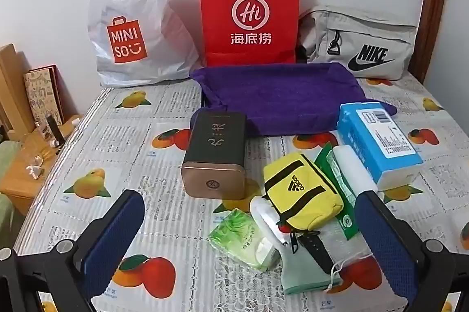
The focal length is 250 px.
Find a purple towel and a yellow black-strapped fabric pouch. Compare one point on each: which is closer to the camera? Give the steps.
Purple towel: at (285, 99), depth ≈ 52.9 cm
Yellow black-strapped fabric pouch: at (300, 193), depth ≈ 27.8 cm
Comparison: 27.8 < 52.9
Closer to the camera: yellow black-strapped fabric pouch
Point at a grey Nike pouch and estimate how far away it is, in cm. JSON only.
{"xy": [373, 46], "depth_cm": 57.9}
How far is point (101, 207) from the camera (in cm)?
30.6
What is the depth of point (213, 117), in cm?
38.2
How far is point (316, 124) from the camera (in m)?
0.44
